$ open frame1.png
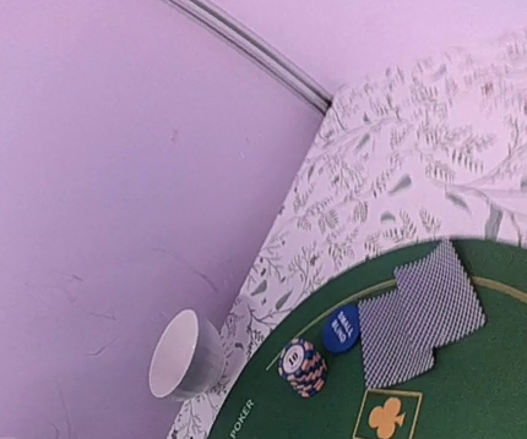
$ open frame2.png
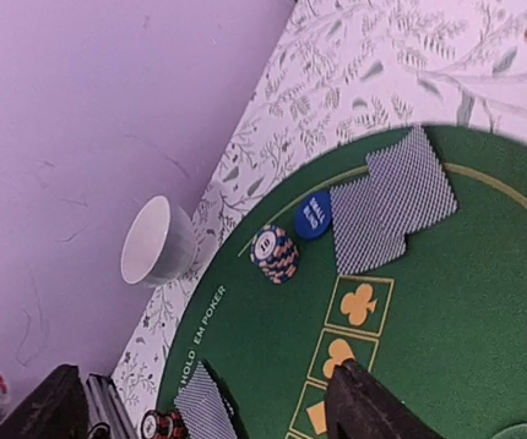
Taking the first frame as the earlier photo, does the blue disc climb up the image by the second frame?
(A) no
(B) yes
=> B
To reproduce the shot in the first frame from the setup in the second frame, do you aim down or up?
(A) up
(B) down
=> A
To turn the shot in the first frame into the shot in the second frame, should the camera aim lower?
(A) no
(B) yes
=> B
